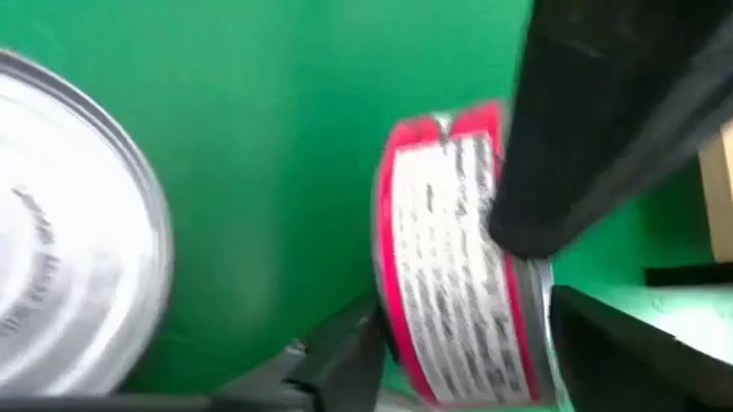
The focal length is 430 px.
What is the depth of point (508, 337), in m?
0.089
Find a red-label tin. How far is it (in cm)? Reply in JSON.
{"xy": [455, 257], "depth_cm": 9.0}
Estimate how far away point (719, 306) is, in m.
0.253
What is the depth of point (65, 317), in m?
0.084
